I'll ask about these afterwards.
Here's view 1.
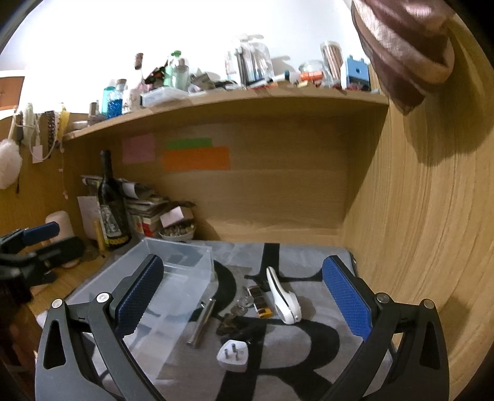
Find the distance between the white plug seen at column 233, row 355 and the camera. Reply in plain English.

I'd say 17.9 centimeters.

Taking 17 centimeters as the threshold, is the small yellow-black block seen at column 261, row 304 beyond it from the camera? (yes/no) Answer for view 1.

yes

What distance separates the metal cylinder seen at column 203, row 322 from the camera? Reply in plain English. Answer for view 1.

The depth is 25.0 centimeters.

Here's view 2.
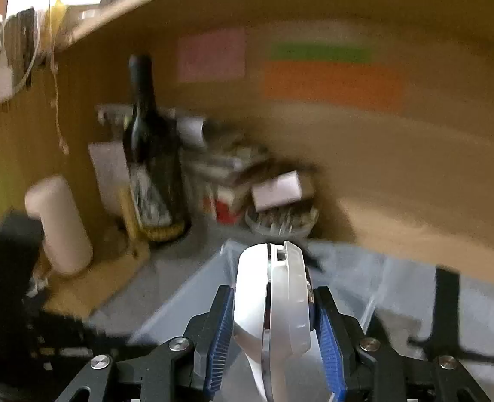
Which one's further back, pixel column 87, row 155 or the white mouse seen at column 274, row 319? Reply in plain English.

Pixel column 87, row 155 is the more distant one.

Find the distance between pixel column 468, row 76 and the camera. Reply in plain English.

Its depth is about 21.9 centimeters.

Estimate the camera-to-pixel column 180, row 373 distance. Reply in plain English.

The depth is 6.6 centimeters.

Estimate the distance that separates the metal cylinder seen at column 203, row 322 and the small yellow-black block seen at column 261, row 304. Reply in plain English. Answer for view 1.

Just about 10.4 centimeters.

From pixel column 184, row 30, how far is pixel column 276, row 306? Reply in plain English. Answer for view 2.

Somewhere around 48.3 centimeters.

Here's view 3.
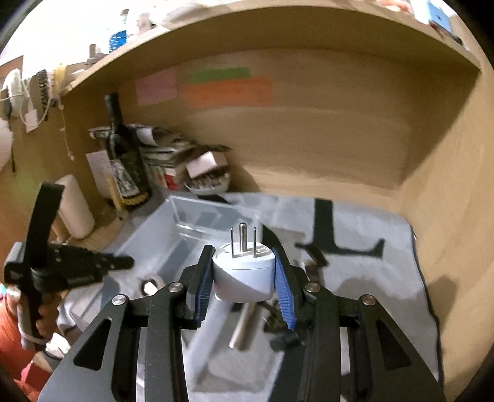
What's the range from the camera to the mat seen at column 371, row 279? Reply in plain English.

The mat seen at column 371, row 279 sits about 22.9 centimeters away.

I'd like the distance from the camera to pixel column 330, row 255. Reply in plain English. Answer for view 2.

That's 35.4 centimeters.

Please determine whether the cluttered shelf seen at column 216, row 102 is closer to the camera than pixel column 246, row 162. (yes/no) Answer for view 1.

yes

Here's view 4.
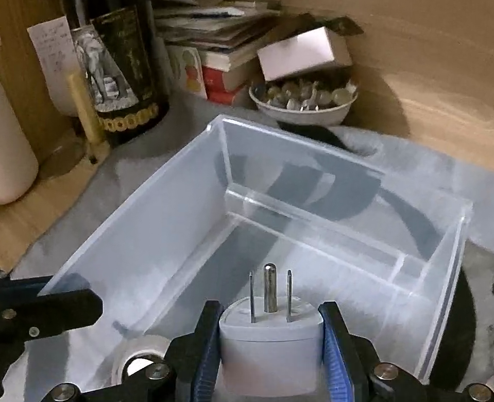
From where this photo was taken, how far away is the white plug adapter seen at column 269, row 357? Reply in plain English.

Somewhere near 9.8 centimeters.

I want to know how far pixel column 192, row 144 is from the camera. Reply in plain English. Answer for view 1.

It's roughly 50.8 centimeters from the lens.

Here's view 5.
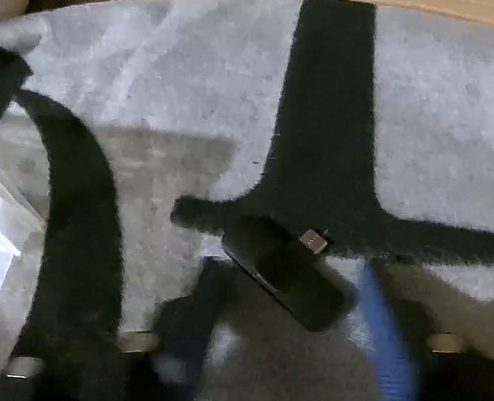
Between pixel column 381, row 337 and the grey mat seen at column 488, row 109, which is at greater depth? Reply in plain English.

The grey mat seen at column 488, row 109 is the farther one.

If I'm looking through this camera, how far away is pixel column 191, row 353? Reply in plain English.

I'd estimate 8.7 centimeters.

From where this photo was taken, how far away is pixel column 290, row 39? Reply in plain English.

About 18.1 centimeters.

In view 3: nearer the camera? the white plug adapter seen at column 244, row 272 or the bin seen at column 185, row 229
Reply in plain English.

It looks like the white plug adapter is nearer.

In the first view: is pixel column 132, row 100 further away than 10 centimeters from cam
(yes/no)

yes

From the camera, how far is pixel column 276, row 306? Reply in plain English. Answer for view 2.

Estimated at 10.1 centimeters.

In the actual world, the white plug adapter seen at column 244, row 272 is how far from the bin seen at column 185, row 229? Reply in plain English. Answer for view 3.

roughly 26.3 centimeters

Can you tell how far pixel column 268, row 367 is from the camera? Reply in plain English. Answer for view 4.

Looks like 9.8 centimeters.

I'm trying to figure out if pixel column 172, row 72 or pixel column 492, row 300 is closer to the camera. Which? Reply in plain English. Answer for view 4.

The closer one is pixel column 492, row 300.

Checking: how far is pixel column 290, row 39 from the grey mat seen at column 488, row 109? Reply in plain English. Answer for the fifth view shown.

Approximately 10.2 centimeters.

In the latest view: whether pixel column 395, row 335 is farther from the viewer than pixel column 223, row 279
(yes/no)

no

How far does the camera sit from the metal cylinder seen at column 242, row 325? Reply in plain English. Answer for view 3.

About 19.5 centimeters from the camera.

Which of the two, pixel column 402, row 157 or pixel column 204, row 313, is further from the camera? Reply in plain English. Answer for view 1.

My answer is pixel column 204, row 313.

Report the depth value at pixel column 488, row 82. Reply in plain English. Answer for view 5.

Approximately 15.0 centimeters.

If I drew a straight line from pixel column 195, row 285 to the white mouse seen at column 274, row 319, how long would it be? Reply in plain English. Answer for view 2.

I get 15.8 centimeters.

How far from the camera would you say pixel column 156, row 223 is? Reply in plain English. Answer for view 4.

It's 18.4 centimeters away.

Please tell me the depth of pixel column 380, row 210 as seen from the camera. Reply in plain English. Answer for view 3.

Estimated at 32.8 centimeters.

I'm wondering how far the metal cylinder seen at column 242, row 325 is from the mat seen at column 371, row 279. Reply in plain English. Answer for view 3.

Approximately 20.4 centimeters.

